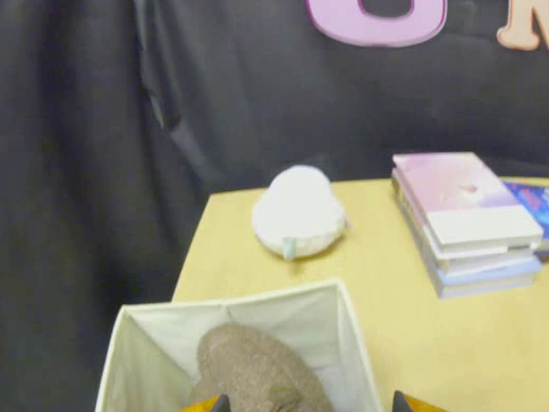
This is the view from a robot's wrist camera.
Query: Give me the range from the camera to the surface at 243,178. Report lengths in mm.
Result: 859 mm
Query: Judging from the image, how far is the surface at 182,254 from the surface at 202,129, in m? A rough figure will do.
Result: 0.34 m
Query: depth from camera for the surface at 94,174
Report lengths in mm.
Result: 599 mm
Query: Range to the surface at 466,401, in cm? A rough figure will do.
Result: 27 cm
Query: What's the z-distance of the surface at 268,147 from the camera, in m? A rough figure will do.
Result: 0.81 m
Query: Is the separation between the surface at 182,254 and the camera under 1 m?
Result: Yes
